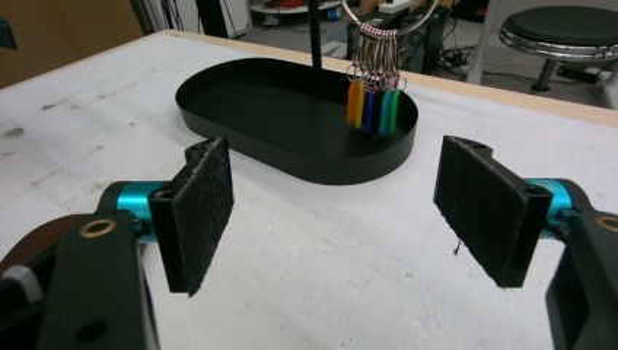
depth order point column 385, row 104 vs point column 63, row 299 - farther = Point column 385, row 104.
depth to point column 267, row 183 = 11 inches.
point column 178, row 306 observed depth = 8 inches.
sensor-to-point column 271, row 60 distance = 17 inches.
